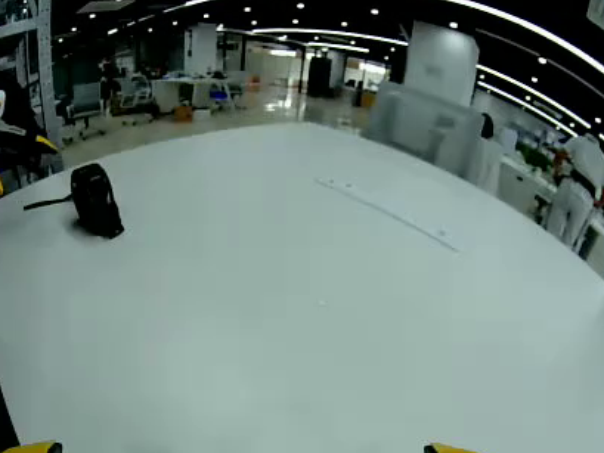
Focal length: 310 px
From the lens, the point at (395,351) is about 26.6cm away.
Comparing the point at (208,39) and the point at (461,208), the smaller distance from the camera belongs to the point at (461,208).
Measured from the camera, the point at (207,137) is 75.2cm away.
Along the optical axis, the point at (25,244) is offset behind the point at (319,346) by 5.2cm.
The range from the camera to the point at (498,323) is 33.2cm.
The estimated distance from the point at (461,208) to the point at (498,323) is 35.9cm.
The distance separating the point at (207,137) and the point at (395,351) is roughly 67.5cm.
